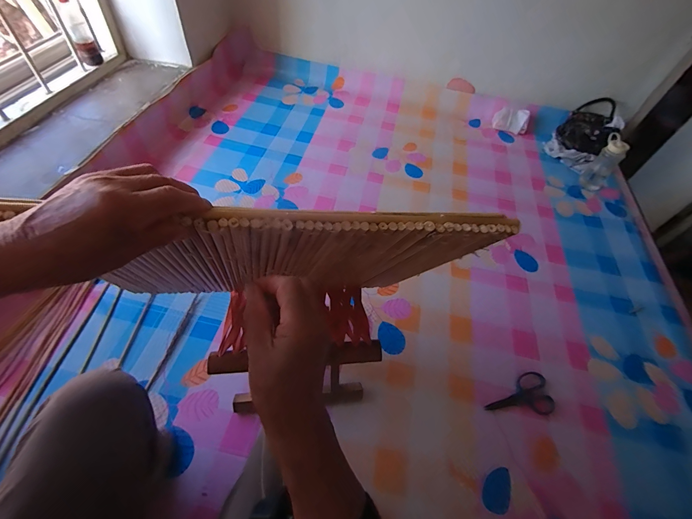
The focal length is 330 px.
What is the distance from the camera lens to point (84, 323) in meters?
0.785

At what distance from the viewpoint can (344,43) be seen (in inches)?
58.22

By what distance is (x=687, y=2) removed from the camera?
1.073 m

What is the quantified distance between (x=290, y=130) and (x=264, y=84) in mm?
363

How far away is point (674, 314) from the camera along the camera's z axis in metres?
0.922

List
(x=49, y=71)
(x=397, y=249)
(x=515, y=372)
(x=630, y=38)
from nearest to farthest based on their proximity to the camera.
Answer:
(x=397, y=249) → (x=515, y=372) → (x=49, y=71) → (x=630, y=38)

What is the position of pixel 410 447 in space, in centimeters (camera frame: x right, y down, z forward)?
(13.4, 39.4, 68.4)

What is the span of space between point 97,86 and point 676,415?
1908 millimetres

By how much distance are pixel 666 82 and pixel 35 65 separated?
2194 mm

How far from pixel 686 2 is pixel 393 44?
0.993m

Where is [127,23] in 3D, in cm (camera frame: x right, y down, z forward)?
(-75.9, -82.0, 113.7)

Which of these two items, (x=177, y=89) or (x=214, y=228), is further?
(x=177, y=89)

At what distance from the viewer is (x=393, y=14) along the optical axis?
1397 mm

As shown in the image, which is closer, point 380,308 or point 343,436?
point 343,436

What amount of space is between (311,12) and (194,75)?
0.582m

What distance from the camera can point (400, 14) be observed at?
4.586ft

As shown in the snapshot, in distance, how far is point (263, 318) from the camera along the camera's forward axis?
0.257 meters

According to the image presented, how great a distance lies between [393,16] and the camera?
4.605 ft

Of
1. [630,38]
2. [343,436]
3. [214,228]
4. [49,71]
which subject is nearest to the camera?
[214,228]

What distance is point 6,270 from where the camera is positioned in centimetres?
20.7

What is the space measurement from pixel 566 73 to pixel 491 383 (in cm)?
133.7

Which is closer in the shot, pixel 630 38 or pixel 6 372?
pixel 6 372

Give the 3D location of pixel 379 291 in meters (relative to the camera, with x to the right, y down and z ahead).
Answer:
(0.096, 0.090, 0.921)
